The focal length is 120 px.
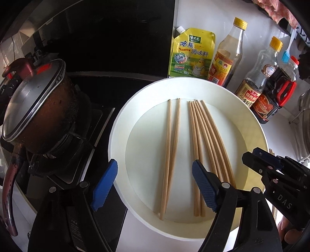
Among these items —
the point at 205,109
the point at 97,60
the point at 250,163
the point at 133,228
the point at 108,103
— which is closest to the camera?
the point at 250,163

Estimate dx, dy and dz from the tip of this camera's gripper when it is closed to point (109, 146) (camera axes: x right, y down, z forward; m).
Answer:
(-0.059, -0.012, 0.018)

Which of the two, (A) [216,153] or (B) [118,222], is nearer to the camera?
(B) [118,222]

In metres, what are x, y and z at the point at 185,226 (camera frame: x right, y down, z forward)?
(0.046, 0.150, 0.135)

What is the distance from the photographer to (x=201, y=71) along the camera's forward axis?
0.317 meters

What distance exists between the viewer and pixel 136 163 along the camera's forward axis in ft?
0.641

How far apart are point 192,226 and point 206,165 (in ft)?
0.369

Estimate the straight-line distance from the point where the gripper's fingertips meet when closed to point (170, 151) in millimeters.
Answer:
80

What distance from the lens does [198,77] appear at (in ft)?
1.095

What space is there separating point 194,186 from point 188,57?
338 mm

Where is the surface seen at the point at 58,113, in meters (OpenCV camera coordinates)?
(-0.154, -0.025, 0.143)

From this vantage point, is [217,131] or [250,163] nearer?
[250,163]

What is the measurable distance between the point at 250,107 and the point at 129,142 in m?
0.388

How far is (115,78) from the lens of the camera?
351mm

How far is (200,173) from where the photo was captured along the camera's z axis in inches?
3.76

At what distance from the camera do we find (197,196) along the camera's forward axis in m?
0.166

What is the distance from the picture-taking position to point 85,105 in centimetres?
22.6

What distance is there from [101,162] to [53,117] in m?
0.130

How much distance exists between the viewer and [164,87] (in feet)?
0.770

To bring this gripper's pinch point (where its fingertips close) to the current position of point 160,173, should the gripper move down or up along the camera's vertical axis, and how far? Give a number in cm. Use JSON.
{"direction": "down", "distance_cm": 3.8}

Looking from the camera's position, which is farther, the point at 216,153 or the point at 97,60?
the point at 97,60

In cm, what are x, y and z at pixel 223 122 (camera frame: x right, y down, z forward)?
(15.9, -1.6, 24.6)

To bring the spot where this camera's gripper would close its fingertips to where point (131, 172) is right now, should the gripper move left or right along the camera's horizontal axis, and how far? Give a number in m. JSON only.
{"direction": "left", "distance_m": 0.039}

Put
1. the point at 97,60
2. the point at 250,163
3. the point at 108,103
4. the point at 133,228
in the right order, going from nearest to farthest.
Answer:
the point at 250,163
the point at 133,228
the point at 108,103
the point at 97,60

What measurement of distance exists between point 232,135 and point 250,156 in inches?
4.95

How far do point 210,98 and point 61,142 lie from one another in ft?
1.112

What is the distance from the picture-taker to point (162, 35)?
0.726 ft
